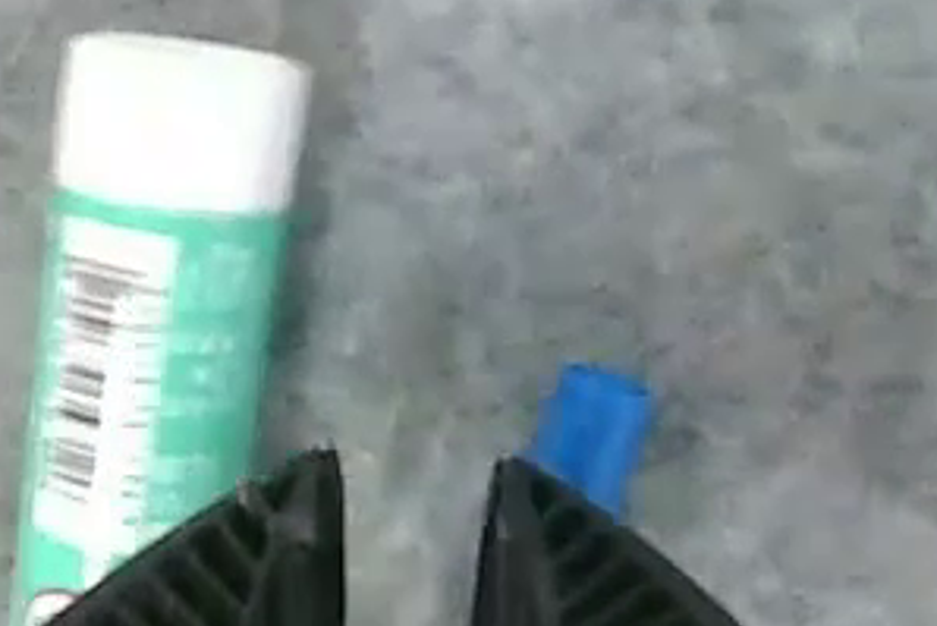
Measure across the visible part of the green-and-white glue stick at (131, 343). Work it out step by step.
Real size: about 2.0 cm
Edge pixels: (40, 335), (269, 357)
Size in pixels = sqrt((269 - 40)^2 + (357 - 335)^2) = 230 px
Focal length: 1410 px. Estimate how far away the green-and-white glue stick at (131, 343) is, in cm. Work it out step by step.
Distance = focal length * real size / size in pixels = 1410 * 2.0 / 230 = 12.3 cm
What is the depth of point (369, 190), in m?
0.136
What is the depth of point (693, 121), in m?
0.133
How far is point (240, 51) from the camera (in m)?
0.122
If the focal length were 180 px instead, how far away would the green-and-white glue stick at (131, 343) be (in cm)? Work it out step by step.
Distance = focal length * real size / size in pixels = 180 * 2.0 / 230 = 1.6 cm
